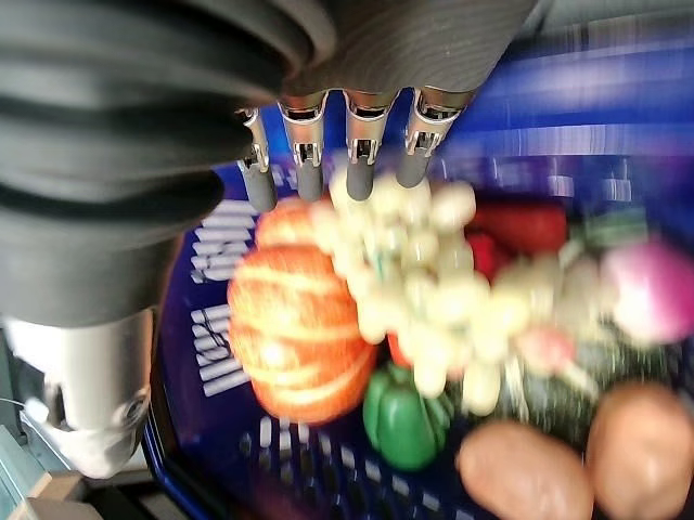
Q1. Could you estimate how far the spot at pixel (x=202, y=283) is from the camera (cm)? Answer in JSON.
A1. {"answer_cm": 35.6}

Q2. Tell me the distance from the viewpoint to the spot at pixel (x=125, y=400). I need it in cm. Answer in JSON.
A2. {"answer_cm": 7.9}

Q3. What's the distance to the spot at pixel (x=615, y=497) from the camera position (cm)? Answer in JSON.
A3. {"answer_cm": 24.4}

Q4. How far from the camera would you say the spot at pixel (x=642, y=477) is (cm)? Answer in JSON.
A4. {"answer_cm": 23.5}

